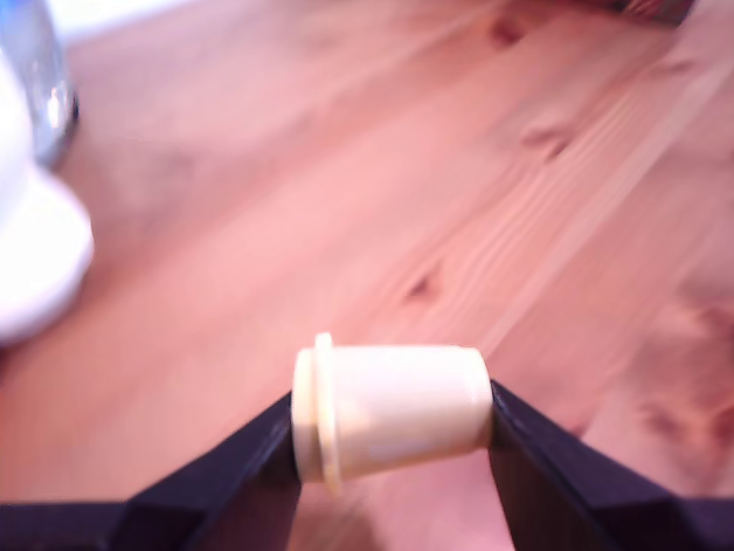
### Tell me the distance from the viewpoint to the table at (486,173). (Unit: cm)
30.2

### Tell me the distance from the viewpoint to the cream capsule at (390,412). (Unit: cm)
10.4

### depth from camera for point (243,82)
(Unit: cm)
35.3

